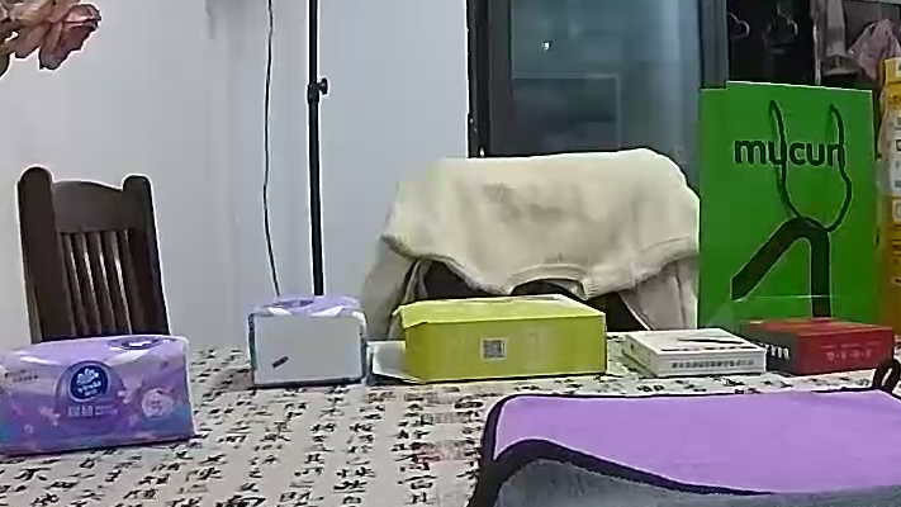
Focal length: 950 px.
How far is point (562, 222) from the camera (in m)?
1.765
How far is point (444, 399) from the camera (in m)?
0.709
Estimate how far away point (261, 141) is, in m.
2.032
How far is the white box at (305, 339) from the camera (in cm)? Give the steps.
Actual span ~ 9.9 cm
Edges: (248, 342), (363, 338)
Apparent span = sqrt((363 - 248)**2 + (342 - 338)**2) = 115 px
Depth = focal length * actual span / apparent span = 950 * 9.9 / 115 = 81.8 cm
